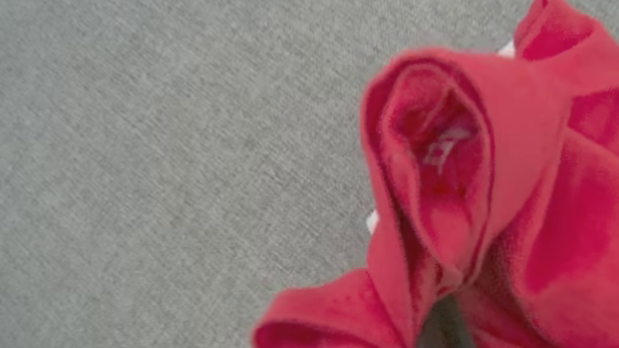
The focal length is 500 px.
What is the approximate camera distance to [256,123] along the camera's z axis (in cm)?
14.9

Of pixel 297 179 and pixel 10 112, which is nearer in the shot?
pixel 297 179

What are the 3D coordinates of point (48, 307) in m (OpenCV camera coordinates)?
(-0.080, 0.041, 0.165)

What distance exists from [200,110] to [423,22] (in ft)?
0.230

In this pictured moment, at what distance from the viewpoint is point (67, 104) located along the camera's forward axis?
17.4cm

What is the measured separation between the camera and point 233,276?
141 mm

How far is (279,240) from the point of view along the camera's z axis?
13.8cm

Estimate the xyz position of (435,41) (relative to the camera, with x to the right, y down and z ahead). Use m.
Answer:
(0.036, -0.038, 0.140)

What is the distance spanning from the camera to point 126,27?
0.172m

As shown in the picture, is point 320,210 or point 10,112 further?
point 10,112

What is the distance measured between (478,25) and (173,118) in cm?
9.3

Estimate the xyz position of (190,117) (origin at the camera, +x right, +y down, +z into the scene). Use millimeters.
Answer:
(-34, -16, 156)

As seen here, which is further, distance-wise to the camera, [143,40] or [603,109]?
[143,40]

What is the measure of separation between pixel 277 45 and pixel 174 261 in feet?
0.228

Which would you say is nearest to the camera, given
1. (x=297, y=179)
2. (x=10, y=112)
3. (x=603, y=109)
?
(x=603, y=109)

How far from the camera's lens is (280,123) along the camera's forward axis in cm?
14.6

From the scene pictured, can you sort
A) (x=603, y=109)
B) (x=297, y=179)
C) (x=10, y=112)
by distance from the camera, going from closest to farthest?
(x=603, y=109)
(x=297, y=179)
(x=10, y=112)

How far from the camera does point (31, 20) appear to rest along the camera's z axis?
188mm

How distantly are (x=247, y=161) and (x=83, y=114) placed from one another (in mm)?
60

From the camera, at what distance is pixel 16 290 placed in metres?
0.171

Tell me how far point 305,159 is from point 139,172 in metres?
0.052

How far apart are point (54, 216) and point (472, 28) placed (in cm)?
13.9

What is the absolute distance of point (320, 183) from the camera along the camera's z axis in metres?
0.138
